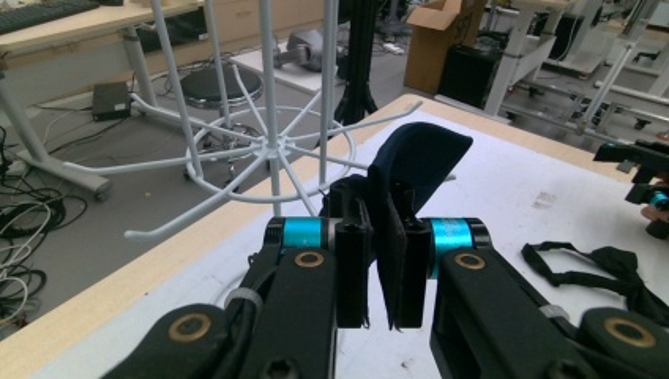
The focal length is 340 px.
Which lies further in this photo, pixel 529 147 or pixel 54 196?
pixel 54 196

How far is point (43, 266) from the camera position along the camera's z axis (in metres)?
1.133

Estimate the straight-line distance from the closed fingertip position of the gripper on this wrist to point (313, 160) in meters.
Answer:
0.468

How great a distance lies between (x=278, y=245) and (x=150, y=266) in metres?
0.381

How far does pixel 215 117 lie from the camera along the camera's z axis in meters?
1.920

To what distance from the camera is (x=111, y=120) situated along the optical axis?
1.867 metres

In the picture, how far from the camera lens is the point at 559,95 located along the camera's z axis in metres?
2.451

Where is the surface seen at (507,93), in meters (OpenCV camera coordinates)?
(1.226, -0.677, 2.422)

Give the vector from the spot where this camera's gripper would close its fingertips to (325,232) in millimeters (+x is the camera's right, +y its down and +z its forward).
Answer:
(-12, 3, -28)

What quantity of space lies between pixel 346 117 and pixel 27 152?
1.410 meters

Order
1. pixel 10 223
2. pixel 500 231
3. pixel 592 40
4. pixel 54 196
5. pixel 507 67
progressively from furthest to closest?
pixel 592 40 → pixel 507 67 → pixel 54 196 → pixel 10 223 → pixel 500 231

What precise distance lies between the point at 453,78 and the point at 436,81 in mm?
124

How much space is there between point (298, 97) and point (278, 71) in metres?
0.369

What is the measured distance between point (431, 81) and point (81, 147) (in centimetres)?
205.4

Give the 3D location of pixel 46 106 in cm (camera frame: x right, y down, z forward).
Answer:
(-166.1, -47.6, 195.7)

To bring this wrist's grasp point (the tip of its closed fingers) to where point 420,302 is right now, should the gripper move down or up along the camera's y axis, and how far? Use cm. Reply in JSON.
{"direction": "down", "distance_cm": 2.1}

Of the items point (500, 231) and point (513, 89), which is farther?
point (513, 89)

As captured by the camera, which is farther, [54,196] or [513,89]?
[513,89]

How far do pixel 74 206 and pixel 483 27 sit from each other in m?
3.764

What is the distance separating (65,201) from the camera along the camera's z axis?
53.85 inches

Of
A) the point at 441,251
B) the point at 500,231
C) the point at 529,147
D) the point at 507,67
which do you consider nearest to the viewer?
the point at 441,251

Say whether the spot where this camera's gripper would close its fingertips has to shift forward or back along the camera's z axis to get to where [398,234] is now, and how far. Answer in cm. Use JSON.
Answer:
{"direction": "back", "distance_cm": 3.1}

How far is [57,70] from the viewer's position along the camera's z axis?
1412 millimetres

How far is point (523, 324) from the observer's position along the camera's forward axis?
0.177 feet

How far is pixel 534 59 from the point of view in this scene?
2123 mm

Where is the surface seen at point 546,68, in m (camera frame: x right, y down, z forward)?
(1.798, -1.022, 2.883)

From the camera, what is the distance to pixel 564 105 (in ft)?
7.708
